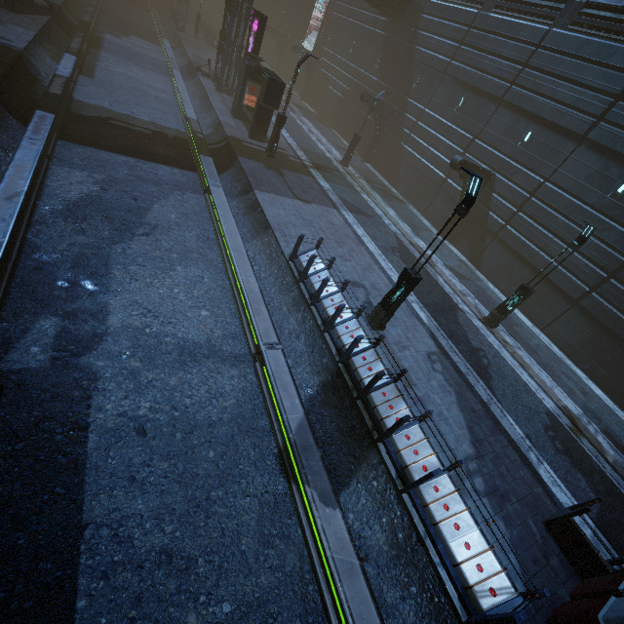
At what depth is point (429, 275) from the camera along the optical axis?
1681cm

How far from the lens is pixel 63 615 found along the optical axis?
4.72m

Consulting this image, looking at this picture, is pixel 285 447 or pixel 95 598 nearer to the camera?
pixel 95 598

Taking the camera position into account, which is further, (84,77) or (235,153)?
(84,77)

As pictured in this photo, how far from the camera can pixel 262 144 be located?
2102 cm

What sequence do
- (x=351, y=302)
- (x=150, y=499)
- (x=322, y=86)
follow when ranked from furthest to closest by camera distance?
(x=322, y=86) → (x=351, y=302) → (x=150, y=499)

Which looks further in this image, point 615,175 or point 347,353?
point 615,175

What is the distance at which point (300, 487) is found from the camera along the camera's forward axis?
7.24 metres

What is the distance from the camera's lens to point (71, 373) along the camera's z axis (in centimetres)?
716

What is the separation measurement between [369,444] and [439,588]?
2.97 metres

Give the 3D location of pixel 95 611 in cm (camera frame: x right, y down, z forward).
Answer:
(-338, 468, 487)

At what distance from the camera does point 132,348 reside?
8180 millimetres

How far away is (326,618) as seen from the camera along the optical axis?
234 inches

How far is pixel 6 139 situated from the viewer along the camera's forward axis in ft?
38.5

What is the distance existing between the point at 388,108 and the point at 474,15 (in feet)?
24.9

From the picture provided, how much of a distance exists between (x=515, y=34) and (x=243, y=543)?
93.5 ft

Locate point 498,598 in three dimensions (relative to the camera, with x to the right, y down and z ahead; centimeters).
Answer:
(351, 538, 586)

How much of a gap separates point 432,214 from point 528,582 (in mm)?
22191

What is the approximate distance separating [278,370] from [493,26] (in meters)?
26.2

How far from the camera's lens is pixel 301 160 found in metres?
22.1

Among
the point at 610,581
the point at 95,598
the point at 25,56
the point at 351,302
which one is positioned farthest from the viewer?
the point at 25,56

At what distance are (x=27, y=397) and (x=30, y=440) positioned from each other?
0.97 m

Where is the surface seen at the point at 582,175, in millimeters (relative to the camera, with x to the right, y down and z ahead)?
(14065, -7121, 16219)
